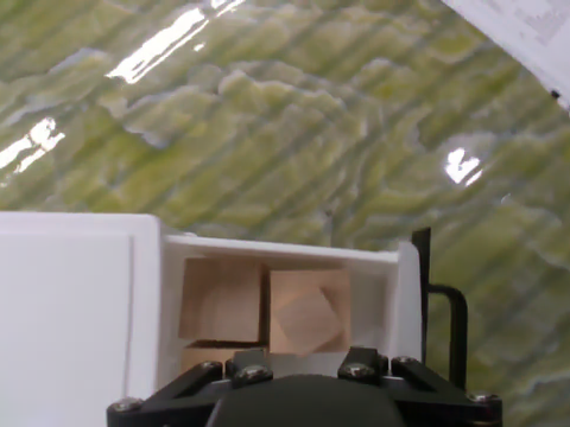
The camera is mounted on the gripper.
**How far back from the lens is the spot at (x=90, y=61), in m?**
0.517 m.

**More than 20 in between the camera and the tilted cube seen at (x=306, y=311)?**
No.

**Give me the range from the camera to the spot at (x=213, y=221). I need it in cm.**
49.0 cm.

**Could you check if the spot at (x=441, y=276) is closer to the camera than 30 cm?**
No.

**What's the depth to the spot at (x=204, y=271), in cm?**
32.9 cm.

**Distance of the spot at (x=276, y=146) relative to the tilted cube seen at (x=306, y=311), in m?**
0.217 m.

